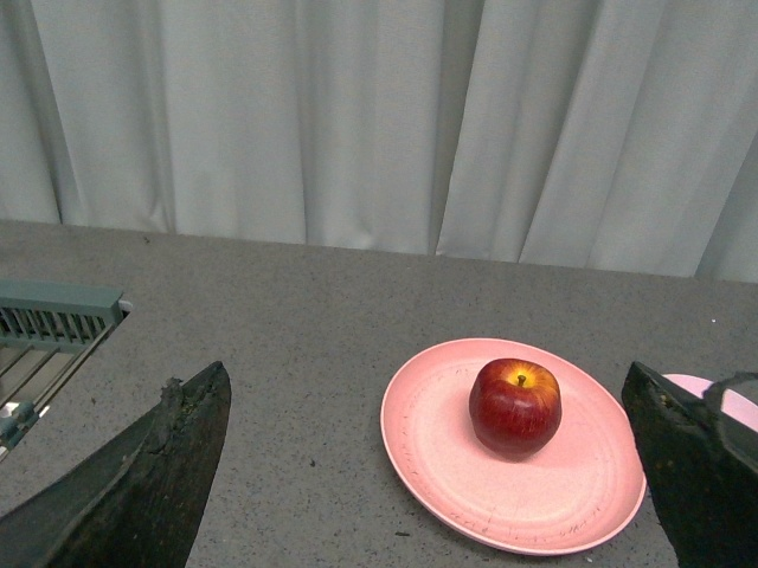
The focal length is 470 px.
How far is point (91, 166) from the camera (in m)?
0.696
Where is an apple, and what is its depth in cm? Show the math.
Position in the image: (514, 399)
Edges: (515, 359), (515, 459)
Size in pixels = 459 - 359 = 100 px
Physical size ~ 8.4 cm
Depth = focal length * physical size / size in pixels = 470 * 8.4 / 100 = 39.5 cm
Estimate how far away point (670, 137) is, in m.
0.605
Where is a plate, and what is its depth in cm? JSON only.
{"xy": [561, 502], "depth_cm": 38.2}
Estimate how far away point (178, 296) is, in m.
0.608
